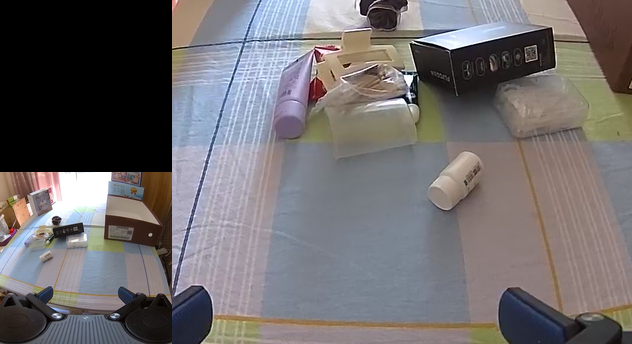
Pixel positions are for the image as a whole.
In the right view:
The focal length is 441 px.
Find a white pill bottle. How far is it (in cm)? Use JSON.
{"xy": [456, 182], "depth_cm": 33.0}
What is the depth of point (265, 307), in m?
0.297
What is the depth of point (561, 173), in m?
0.361
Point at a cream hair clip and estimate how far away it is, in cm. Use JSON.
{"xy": [356, 52], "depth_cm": 41.1}
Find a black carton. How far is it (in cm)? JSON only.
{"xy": [483, 58], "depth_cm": 37.5}
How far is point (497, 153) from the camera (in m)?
0.378
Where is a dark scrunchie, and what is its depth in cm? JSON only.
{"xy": [382, 8], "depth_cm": 46.5}
